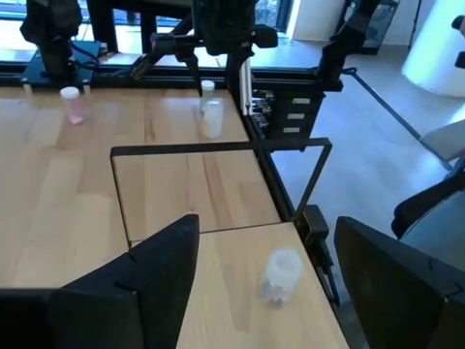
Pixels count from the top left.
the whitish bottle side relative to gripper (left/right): right
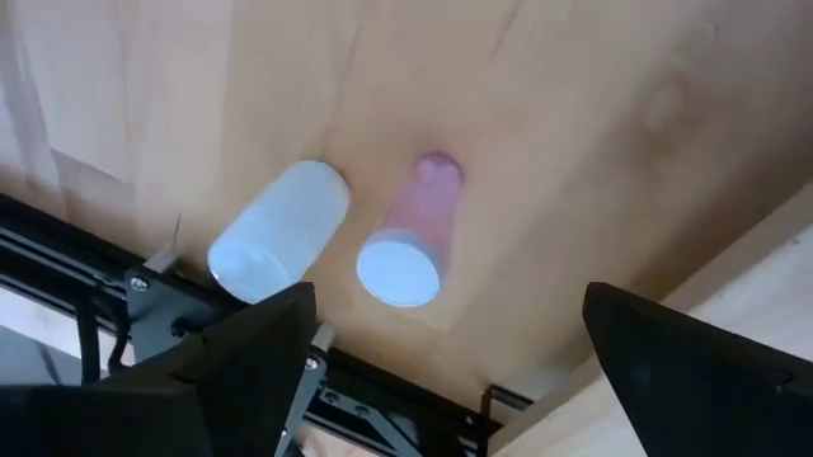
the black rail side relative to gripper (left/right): left
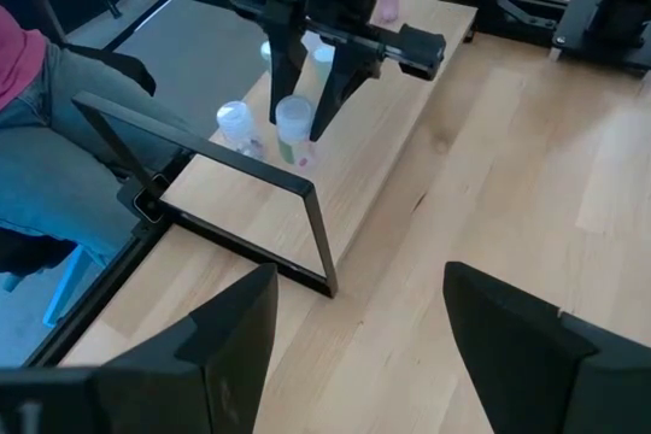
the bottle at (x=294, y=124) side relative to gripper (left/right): left
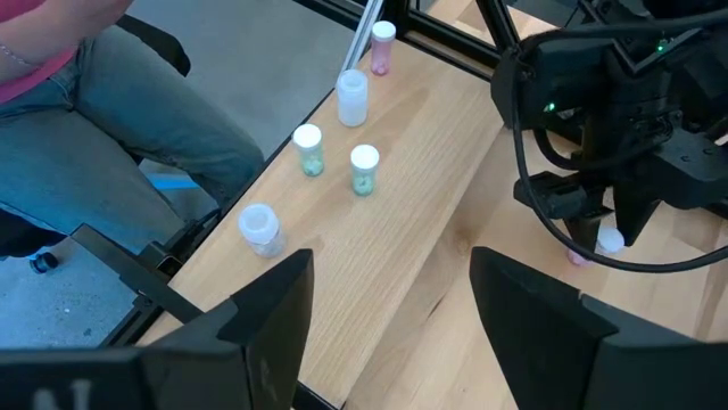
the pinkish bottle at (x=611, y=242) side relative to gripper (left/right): right
